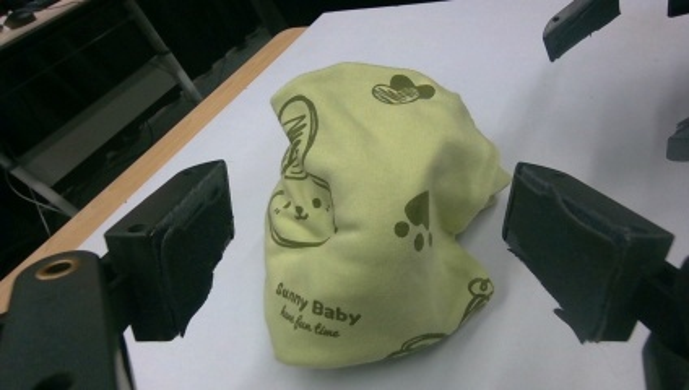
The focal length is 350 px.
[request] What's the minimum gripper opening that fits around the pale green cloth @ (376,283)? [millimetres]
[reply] My estimate is 111 millimetres.
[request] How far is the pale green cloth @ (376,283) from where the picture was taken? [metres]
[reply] Depth: 0.151 metres.
